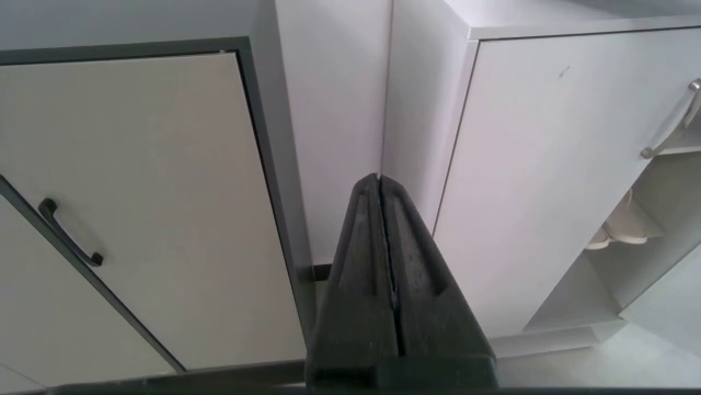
I'd like the distance from the camera to pixel (505,81).
32.0 centimetres

please estimate depth for pixel (475,124)
35.1 centimetres

I want to know how far pixel (142,369) is from the camera.
67.2 centimetres

Range to pixel (308,300)?
68.3 centimetres

